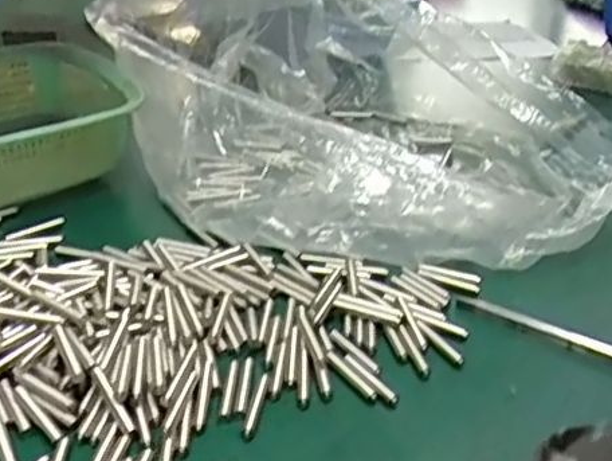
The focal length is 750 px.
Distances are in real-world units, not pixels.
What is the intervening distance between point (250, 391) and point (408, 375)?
0.103 metres

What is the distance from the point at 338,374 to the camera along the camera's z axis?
47.8 cm

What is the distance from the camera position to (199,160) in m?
0.793

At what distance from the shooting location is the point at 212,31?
0.807 meters

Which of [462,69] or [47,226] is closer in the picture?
[47,226]

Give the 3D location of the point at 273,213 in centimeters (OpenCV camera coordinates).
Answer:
(-2.8, -1.5, 64.8)

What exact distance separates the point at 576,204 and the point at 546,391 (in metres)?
0.256

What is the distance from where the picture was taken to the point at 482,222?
1.990ft

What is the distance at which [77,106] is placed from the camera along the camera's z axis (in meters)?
0.831

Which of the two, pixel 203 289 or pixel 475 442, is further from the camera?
pixel 203 289

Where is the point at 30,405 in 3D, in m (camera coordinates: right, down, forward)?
(-0.159, 0.100, 0.443)

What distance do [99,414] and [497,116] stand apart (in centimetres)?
56.6

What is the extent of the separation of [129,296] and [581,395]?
0.313 meters

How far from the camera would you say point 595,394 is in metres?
0.494

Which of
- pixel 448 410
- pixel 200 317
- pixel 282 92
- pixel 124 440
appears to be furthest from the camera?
pixel 282 92

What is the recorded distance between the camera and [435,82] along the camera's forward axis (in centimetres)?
88.4

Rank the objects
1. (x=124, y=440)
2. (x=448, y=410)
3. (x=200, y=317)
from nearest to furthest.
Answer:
(x=124, y=440) < (x=448, y=410) < (x=200, y=317)

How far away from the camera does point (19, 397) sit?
44.9 cm

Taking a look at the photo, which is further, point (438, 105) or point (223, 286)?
point (438, 105)

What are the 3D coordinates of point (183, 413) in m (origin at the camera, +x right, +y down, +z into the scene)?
(-0.070, 0.105, 0.438)

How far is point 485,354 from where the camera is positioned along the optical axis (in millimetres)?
504

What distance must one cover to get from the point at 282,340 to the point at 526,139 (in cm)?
43.0

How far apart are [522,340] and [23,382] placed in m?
0.324
